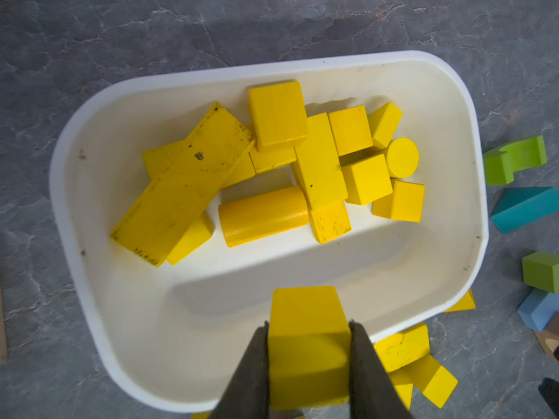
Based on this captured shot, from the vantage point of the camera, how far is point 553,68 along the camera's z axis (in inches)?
9.31

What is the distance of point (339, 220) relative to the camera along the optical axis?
0.187 metres

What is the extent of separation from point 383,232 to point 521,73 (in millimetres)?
232

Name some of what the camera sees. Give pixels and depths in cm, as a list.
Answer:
- yellow block (303, 304): 9.2 cm

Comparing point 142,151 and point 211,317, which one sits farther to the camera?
point 211,317

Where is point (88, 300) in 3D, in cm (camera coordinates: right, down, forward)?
(-8.8, 4.0, 12.1)

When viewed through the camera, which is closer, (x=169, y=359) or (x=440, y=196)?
(x=169, y=359)

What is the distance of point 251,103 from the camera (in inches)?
5.07

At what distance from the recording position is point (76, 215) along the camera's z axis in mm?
121

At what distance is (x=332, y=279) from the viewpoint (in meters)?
0.208

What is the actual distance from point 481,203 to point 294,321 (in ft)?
0.521

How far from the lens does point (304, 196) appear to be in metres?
0.169

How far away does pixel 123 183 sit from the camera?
149 millimetres

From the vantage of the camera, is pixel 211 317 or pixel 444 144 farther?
pixel 211 317

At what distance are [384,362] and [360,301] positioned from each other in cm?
7.3

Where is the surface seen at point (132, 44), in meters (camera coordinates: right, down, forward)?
(-0.100, -0.107, 0.173)

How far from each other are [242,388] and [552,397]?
24.5 cm

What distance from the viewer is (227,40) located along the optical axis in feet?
0.596
